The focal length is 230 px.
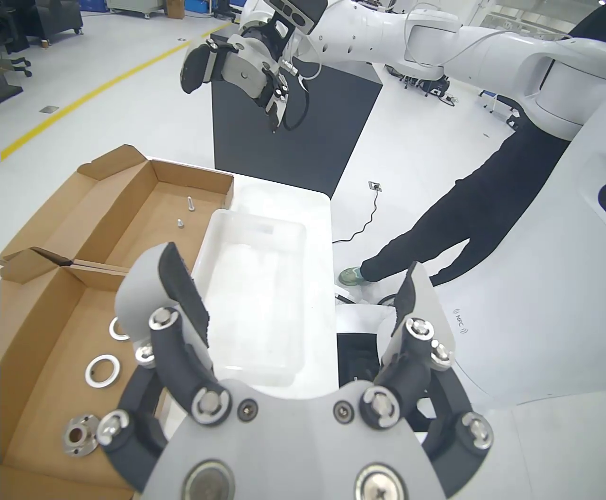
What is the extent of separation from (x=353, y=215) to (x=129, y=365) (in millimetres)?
1714

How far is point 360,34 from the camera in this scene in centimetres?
37.0

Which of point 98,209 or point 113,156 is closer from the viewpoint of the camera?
point 98,209

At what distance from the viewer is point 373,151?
257.5 centimetres

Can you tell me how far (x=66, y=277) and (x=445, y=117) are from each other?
5.634m

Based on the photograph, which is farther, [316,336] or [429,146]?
[429,146]

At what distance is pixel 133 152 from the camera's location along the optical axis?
54.6 cm

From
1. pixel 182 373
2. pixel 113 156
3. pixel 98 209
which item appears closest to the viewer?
pixel 182 373

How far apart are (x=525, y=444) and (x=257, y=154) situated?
2.160 meters

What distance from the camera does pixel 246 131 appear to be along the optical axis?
1.162m

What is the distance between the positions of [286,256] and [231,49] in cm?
39.3

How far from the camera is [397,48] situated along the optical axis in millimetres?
406

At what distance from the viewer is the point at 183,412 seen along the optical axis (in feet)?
1.106

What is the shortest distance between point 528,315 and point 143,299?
1.266ft

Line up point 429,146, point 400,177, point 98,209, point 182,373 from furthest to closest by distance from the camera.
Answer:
point 429,146
point 400,177
point 98,209
point 182,373

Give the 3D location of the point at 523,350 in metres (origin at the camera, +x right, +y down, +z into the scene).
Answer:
(0.283, 0.122, 0.260)

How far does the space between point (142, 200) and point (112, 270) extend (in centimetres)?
24.2

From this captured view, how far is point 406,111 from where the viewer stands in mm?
3780

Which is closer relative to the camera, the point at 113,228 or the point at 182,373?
the point at 182,373

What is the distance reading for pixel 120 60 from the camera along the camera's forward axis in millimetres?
2598

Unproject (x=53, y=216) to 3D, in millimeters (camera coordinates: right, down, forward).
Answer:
(-593, -89, 516)

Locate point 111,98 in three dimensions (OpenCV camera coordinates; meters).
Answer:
(-1.793, -1.500, 2.059)

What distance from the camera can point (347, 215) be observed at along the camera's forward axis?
1810 millimetres
